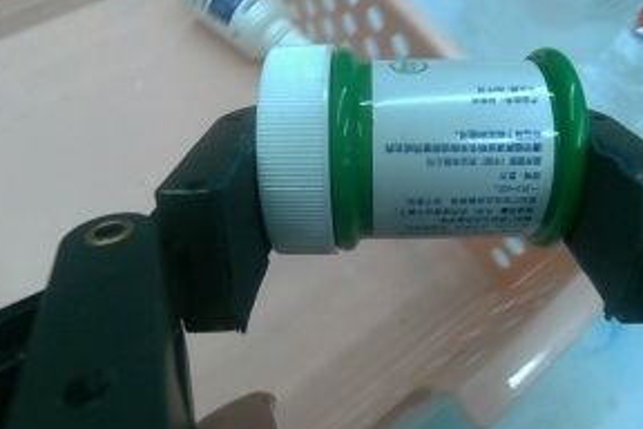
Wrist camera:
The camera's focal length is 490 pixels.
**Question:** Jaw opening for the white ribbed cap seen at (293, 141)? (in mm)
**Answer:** Maybe 13 mm.

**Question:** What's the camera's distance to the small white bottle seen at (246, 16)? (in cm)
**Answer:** I'd estimate 22.1 cm.

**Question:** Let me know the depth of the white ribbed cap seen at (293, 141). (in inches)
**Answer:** Looks like 3.4 in.

